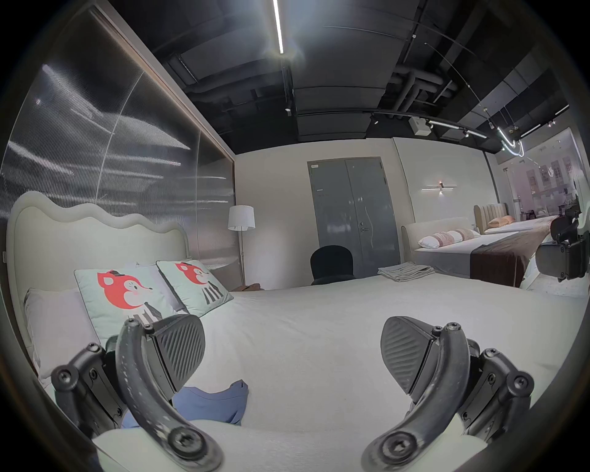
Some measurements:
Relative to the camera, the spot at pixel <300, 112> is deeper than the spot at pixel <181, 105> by 2.8 ft.
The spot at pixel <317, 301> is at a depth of 2.9 ft.
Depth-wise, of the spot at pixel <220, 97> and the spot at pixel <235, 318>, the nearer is the spot at pixel <235, 318>.
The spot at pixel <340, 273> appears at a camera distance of 6.0 ft.
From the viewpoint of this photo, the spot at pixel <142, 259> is 2.8 ft away.
